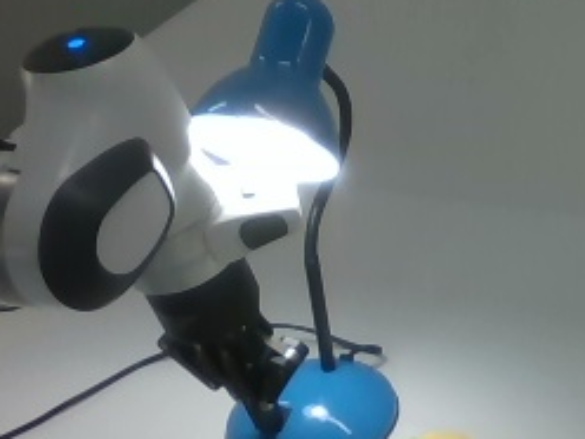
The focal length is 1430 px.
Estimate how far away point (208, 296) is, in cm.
98.2
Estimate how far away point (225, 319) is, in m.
0.999
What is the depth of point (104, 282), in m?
0.852
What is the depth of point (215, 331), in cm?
100.1
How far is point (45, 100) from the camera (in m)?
0.857
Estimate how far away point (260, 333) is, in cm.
102.9
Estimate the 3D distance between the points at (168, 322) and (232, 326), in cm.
4.4
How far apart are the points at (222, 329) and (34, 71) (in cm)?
22.9
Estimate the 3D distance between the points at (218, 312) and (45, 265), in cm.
18.1
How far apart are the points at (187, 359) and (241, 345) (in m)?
0.072
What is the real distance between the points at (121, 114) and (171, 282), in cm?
13.5
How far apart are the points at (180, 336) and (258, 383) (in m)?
0.096
